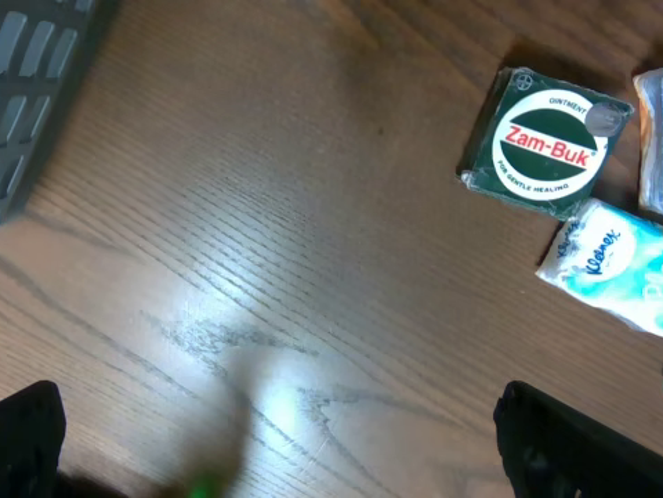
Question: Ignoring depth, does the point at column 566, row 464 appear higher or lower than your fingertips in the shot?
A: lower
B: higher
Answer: A

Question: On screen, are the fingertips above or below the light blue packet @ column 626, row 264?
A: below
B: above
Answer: A

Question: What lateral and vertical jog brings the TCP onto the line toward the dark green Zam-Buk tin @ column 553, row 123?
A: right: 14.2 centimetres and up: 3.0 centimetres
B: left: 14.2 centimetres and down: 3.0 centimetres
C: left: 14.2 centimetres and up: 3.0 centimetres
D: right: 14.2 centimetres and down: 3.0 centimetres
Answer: A

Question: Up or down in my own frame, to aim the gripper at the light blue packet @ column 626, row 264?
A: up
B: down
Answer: B

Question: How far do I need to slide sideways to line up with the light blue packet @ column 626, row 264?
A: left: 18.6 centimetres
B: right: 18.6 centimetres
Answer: B

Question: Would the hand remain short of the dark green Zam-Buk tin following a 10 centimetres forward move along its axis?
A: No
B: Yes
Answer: B

